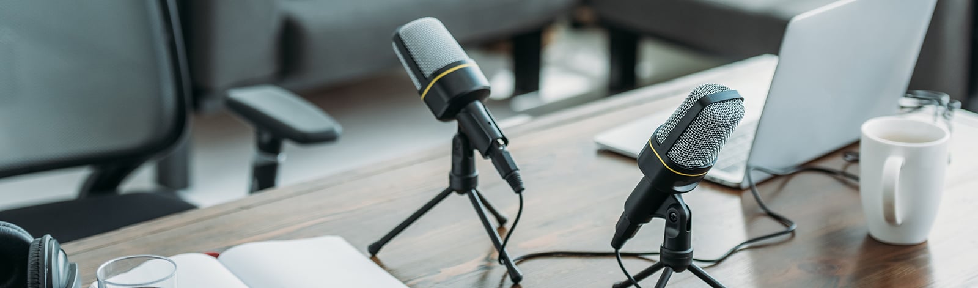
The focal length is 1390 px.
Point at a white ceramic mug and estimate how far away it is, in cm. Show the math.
Pixel: (902, 177)
Endpoints: (898, 244), (904, 118)
Apparent span = √((904 - 898)² + (244 - 118)²) = 126 px
Actual span ≈ 11.5 cm
Depth = focal length × actual span / apparent span = 1390 × 11.5 / 126 = 126.9 cm
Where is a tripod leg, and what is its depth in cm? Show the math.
Pixel: (408, 221)
Endpoints: (370, 252), (451, 188)
Apparent span = √((451 - 370)² + (252 - 188)²) = 103 px
Actual span ≈ 9.4 cm
Depth = focal length × actual span / apparent span = 1390 × 9.4 / 103 = 126.9 cm
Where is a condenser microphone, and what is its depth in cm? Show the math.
Pixel: (453, 89)
Endpoints: (408, 22), (521, 191)
Apparent span = √((521 - 408)² + (191 - 22)²) = 203 px
Actual span ≈ 17.3 cm
Depth = focal length × actual span / apparent span = 1390 × 17.3 / 203 = 118.5 cm
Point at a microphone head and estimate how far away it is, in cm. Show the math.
Pixel: (702, 128)
Endpoints: (673, 162), (730, 88)
Apparent span = √((730 - 673)² + (162 - 88)²) = 93 px
Actual span ≈ 7.1 cm
Depth = focal length × actual span / apparent span = 1390 × 7.1 / 93 = 106.1 cm
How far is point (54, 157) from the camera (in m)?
1.607
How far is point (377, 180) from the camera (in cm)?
143.0
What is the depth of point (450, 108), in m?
1.182
